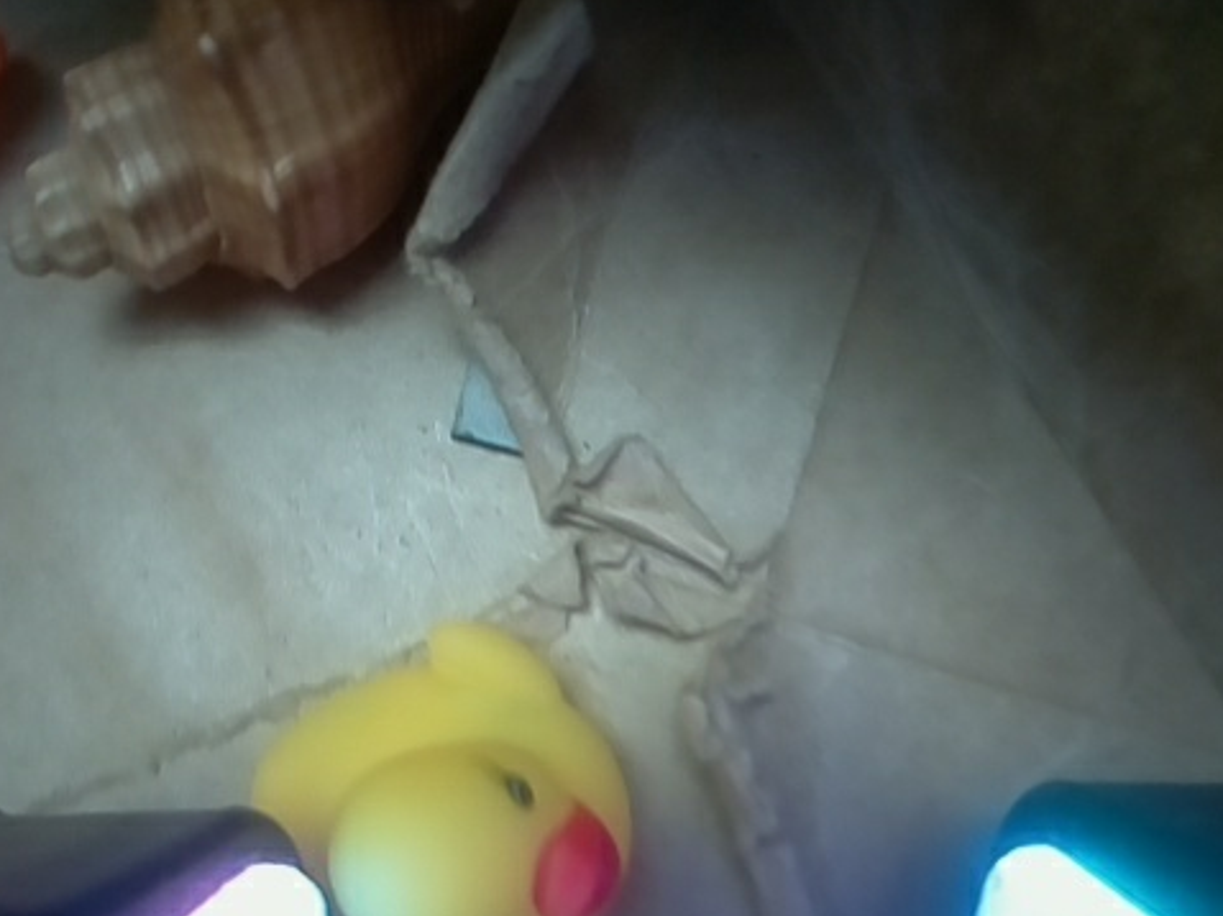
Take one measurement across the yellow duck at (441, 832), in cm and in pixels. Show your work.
True size ≈ 2.6 cm
Opposite edges: (332, 904), (594, 734)
Size in pixels = √((594 - 332)² + (904 - 734)²) = 312 px
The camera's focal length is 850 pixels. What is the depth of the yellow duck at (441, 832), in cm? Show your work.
Depth = focal length × true size / size in pixels = 850 × 2.6 / 312 = 7.1 cm
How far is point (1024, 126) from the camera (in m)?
0.088
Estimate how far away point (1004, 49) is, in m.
0.086
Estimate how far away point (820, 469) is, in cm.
9.2
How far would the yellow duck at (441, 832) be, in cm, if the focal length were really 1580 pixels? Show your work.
Depth = focal length × true size / size in pixels = 1580 × 2.6 / 312 = 13.2 cm
